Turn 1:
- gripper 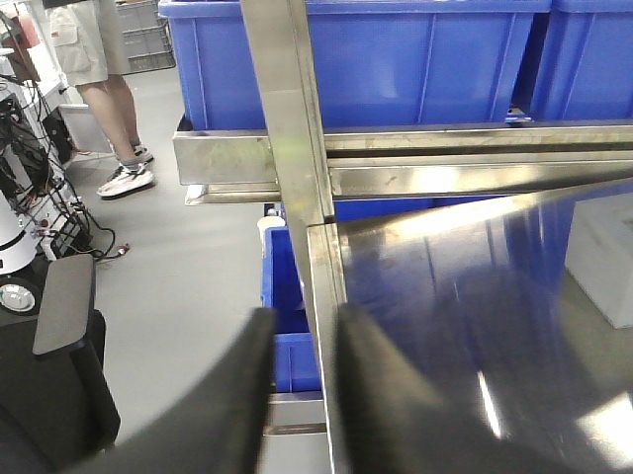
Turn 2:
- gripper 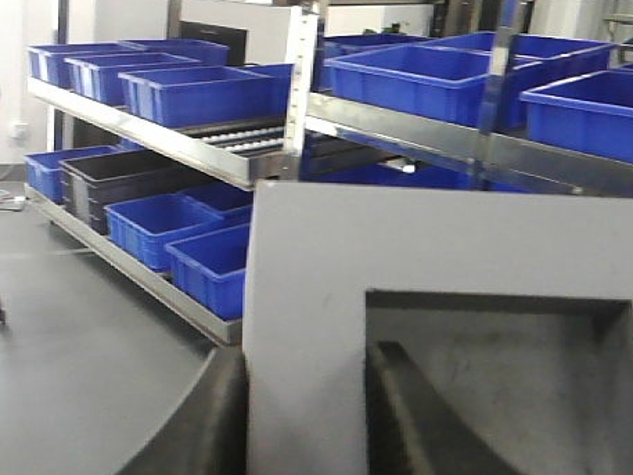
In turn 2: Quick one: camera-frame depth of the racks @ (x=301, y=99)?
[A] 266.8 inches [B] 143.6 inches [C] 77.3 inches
[C]
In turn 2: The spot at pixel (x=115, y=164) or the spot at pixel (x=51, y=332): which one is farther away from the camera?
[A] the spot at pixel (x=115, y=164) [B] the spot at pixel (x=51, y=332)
[A]
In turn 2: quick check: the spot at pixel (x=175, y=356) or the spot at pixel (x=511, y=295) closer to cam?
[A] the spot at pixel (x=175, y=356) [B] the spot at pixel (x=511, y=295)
[B]
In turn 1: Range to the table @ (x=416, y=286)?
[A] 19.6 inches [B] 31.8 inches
[A]
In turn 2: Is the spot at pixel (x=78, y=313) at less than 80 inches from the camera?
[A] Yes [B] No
[B]
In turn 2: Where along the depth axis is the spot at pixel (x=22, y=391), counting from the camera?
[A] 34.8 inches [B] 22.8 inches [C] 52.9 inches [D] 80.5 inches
[D]
